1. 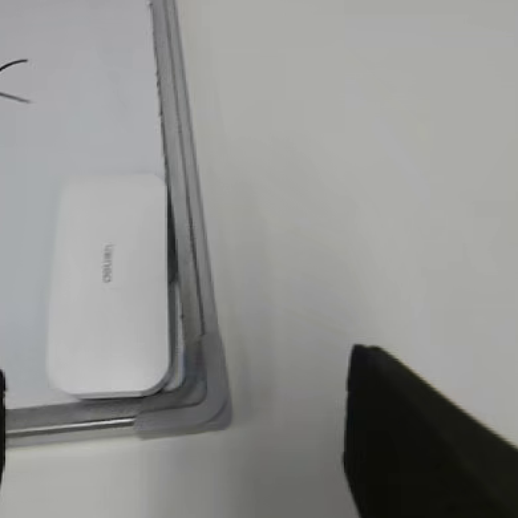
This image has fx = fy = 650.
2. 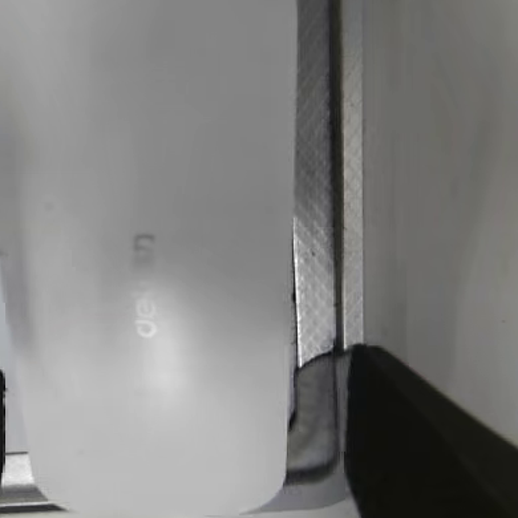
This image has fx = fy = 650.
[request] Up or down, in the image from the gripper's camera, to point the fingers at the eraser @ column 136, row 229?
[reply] Up
